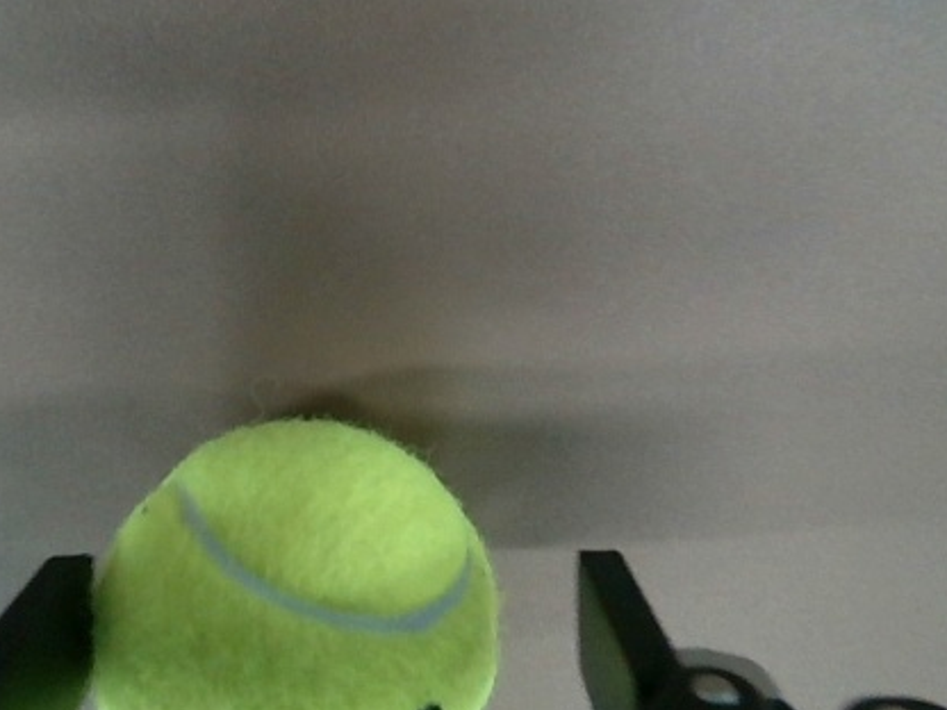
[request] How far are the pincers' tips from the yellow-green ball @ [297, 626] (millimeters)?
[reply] 37 millimeters.
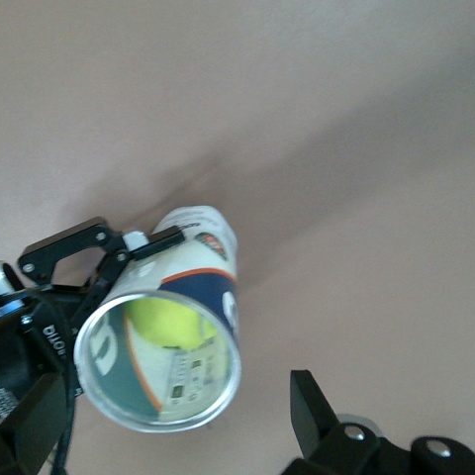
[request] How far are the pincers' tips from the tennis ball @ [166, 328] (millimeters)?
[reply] 94 millimeters.
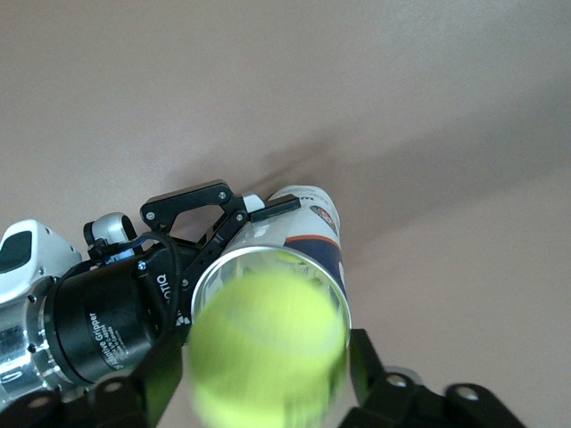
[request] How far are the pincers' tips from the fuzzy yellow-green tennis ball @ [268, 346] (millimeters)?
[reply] 29 millimeters.
